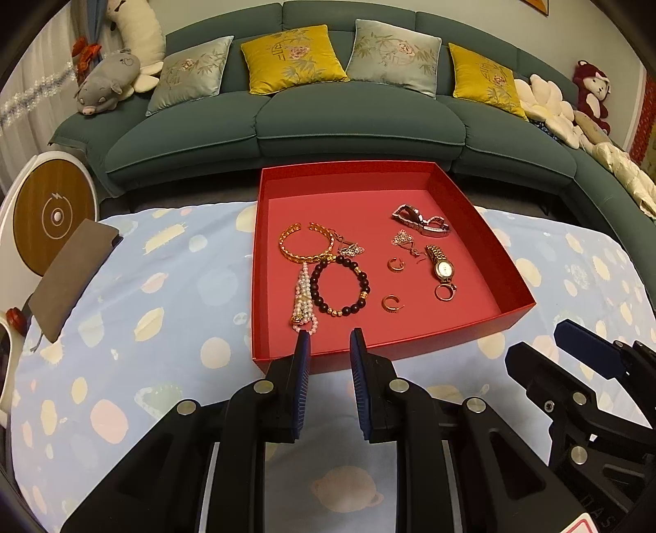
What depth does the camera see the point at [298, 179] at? 31.2 centimetres.
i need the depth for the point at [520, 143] 67.2 centimetres.
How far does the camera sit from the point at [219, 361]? 19.8 centimetres.
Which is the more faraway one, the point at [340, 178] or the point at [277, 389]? The point at [340, 178].
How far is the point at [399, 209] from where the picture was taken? 30.3 centimetres.
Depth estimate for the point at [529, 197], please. 105.4 centimetres.
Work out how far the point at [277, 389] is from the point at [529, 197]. 157.8 centimetres.
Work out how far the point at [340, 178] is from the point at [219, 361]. 26.2 centimetres.
